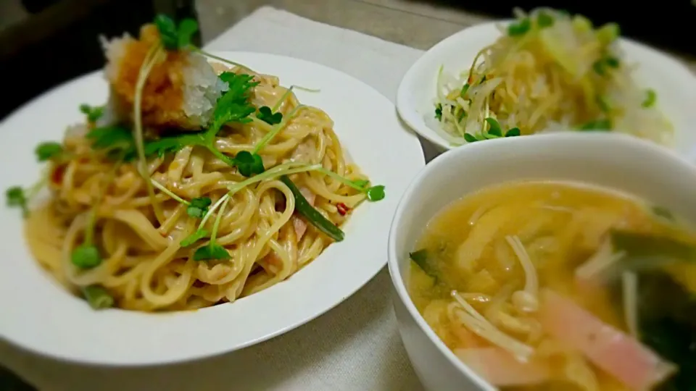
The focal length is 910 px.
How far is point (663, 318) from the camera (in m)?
0.344
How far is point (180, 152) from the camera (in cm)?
46.5
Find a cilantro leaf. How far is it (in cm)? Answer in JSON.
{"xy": [233, 101], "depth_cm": 47.8}
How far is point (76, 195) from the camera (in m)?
0.436
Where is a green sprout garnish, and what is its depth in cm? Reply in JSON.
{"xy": [212, 245], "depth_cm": 45.6}
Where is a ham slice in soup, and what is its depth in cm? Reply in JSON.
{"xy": [503, 367], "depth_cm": 34.0}
